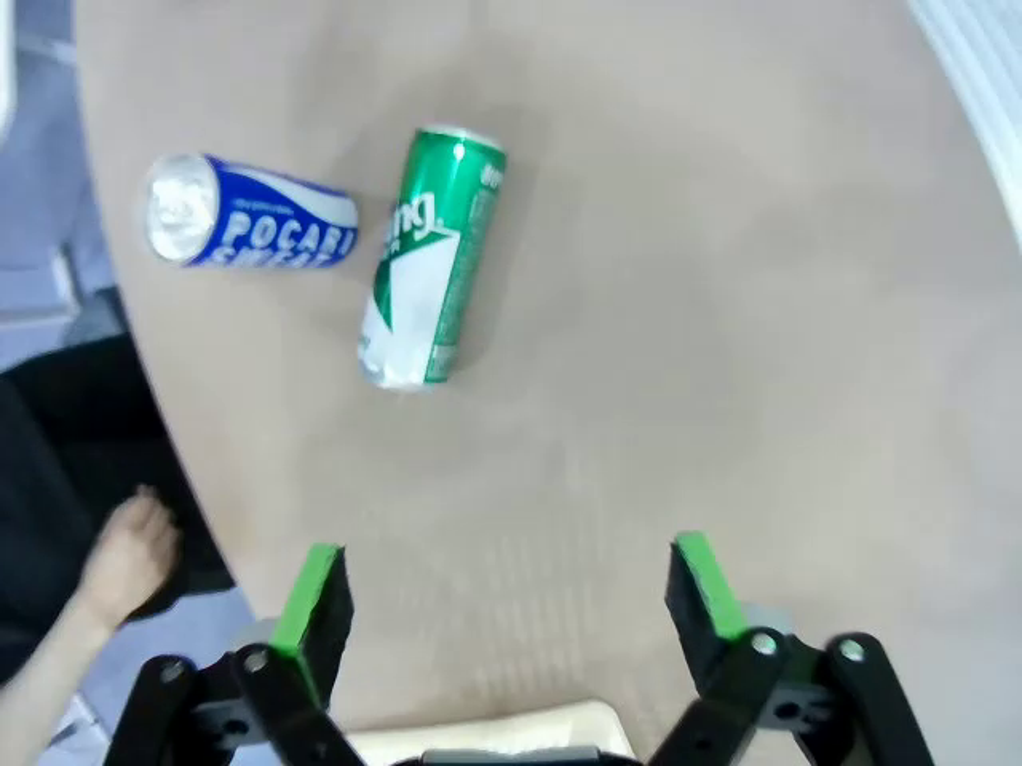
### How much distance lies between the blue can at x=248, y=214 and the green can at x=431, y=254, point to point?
3.6 inches

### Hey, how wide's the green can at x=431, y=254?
1.9 inches

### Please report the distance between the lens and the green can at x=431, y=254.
10.9 inches

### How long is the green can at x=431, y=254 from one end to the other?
5.3 inches

